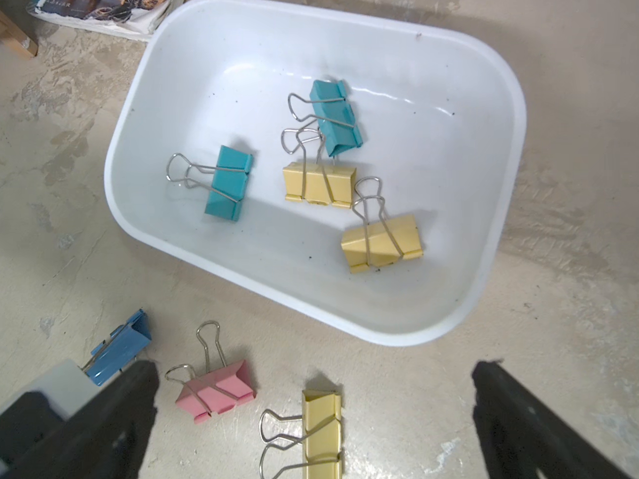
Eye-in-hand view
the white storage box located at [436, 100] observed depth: 242 mm
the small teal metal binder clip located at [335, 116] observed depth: 252 mm
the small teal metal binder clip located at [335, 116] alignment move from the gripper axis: 13 mm to the right; 25 mm up
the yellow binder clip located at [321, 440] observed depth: 217 mm
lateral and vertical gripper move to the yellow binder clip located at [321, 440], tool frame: 3 mm to the right; 144 mm down
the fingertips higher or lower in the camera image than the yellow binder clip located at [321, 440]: higher
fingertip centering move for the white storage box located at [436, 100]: 86 mm to the right; 37 mm up
